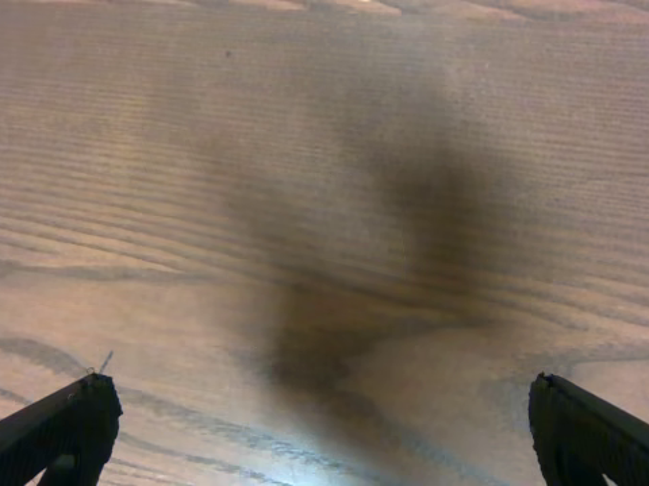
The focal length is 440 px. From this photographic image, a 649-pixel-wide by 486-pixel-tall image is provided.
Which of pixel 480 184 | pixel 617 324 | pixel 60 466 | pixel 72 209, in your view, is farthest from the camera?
pixel 72 209

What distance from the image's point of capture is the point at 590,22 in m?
0.26

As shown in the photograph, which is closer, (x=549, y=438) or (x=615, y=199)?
(x=549, y=438)

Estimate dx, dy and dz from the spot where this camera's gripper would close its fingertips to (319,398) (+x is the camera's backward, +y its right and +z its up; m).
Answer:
(-0.113, 0.000, -0.040)

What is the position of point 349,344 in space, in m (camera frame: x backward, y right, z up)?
(-0.214, 0.012, -0.050)

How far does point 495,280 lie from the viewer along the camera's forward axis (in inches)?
8.50

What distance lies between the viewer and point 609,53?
0.25 meters

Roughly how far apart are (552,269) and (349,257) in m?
0.10

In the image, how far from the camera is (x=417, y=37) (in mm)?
265

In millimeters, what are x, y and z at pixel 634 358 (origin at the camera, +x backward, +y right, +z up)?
(-199, 141, -52)

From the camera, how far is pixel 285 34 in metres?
0.28

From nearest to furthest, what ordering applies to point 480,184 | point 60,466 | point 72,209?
point 60,466
point 480,184
point 72,209

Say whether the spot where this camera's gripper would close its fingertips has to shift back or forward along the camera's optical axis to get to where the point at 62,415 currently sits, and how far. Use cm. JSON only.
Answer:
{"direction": "back", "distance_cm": 1.9}

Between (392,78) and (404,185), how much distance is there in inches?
2.71

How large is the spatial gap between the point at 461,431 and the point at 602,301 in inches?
3.57

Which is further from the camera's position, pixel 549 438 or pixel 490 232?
pixel 490 232

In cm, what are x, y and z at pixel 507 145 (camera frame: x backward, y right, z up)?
(-23.7, 9.9, 5.3)

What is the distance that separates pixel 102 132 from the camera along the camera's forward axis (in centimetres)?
26.8

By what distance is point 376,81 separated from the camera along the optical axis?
0.846 ft

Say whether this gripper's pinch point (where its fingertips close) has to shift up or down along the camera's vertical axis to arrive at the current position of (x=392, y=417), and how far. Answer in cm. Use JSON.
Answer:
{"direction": "down", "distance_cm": 4.7}

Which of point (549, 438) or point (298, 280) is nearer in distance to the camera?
point (549, 438)

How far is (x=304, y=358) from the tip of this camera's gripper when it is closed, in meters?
0.12

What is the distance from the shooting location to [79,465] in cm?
8.2

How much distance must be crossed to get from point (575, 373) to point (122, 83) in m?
0.30

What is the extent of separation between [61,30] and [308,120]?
19.4 centimetres

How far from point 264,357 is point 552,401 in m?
0.15

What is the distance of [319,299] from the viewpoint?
22.2 centimetres
